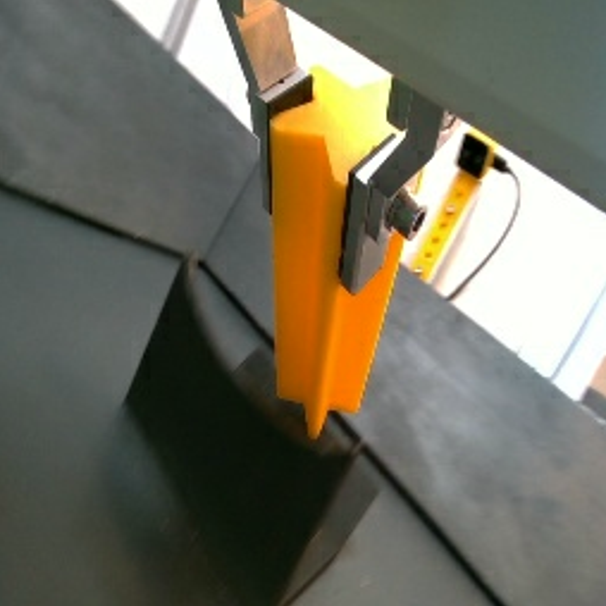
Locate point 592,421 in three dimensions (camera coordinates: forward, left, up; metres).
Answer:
(0.393, -0.303, -0.093)

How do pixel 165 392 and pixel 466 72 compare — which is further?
pixel 165 392

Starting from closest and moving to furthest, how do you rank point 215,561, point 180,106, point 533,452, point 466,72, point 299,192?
point 466,72 < point 299,192 < point 215,561 < point 533,452 < point 180,106

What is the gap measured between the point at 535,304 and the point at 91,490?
0.547 metres

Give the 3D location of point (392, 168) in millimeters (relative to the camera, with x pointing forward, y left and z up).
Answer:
(105, -25, 28)

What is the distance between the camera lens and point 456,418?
1.272 feet

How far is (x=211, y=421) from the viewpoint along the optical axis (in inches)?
7.07

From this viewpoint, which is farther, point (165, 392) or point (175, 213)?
point (175, 213)

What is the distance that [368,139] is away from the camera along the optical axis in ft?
0.423

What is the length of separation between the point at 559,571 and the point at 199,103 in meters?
0.566

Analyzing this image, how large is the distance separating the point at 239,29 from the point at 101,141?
0.336 metres

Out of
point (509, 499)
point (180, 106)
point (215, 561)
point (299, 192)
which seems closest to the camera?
point (299, 192)

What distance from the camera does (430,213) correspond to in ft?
1.950

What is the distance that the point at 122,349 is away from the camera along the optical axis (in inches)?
9.77

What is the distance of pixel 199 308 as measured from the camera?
19.3 centimetres

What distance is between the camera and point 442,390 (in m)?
0.405

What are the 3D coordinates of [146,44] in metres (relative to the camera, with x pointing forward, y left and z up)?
(0.452, 0.192, 0.239)

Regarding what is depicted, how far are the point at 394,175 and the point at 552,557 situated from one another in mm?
344

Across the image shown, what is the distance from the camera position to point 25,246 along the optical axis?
0.872 ft

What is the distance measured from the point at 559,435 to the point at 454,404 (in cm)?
10.5

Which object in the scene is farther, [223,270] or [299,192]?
[223,270]

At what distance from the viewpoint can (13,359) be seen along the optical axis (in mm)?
182

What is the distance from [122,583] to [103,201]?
1.053ft
